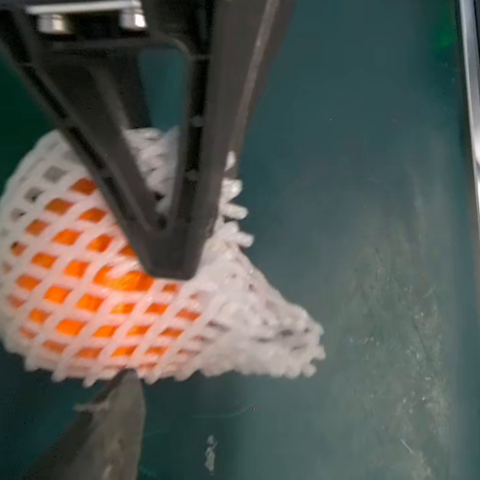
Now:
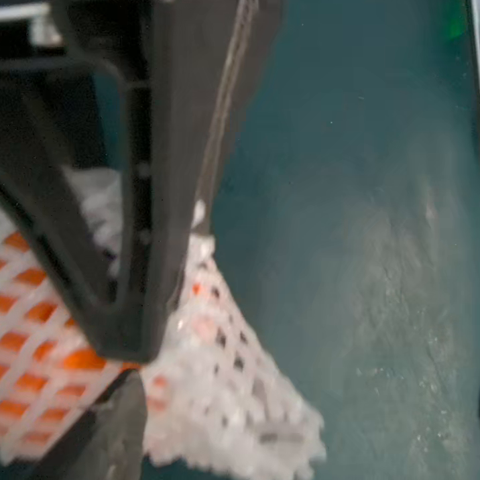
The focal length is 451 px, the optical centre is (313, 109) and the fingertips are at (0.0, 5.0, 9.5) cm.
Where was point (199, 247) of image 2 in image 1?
[230, 187]
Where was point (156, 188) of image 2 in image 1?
[205, 136]
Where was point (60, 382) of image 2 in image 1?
[114, 300]
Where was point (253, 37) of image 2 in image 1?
[274, 27]
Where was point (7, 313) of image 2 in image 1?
[73, 245]
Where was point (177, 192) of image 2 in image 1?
[219, 141]
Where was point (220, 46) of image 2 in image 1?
[253, 32]
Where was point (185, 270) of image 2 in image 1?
[219, 205]
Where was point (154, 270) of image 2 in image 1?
[198, 203]
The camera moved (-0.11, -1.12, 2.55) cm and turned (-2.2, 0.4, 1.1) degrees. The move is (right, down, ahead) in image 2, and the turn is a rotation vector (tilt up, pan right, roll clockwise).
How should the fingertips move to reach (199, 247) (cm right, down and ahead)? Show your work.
Same point in image 1: (230, 187)
Lens distortion: small
Corrected for the turn = (230, 187) rotated by (2.2, -0.4, -1.1) degrees = (229, 171)
Shift in y = 171 - 247 = -76 px
Pixels from centre = 171 - 109 = 62 px
Depth = (focal length × move down - pixels from centre × move ahead) / shift = (451 × (-1.12) - 62 × 2.55) / (-76) = (-505.12 - 158.1) / (-76) = -663.22 / (-76) = 8.7 cm
Right of the camera ≈ -2.2 cm
Down from the camera ≈ 2.5 cm
From the fingertips = (right, down, depth) - fingertips = (-2.2, 2.5, 8.7) - (0.0, 5.0, 9.5) = (-2.2, -2.5, -0.8) cm
If I closed now, would that point be between the fingertips? no
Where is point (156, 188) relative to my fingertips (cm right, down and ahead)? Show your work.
Same point in image 1: (205, 136)
Lens distortion: small
Corrected for the turn = (205, 136) rotated by (2.2, -0.4, -1.1) degrees = (202, 121)
Shift in y = 121 - 188 = -67 px
Pixels from centre = 121 - 109 = 12 px
Depth = (focal length × move down - pixels from centre × move ahead) / shift = (451 × (-1.12) - 12 × 2.55) / (-67) = (-505.12 - 30.6) / (-67) = -535.72 / (-67) = 8.0 cm
Right of the camera = (x - centre x) × depth / focal length = (156 - 313) × 8.0 / 451 = -2.8 cm
Down from the camera = (y - centre y) × depth / focal length = (188 - 109) × 8.0 / 451 = 1.4 cm
From the fingertips = (right, down, depth) - fingertips = (-2.8, 1.4, 8.0) - (0.0, 5.0, 9.5) = (-2.8, -3.6, -1.5) cm
If I closed now, would that point be between the fingertips? no
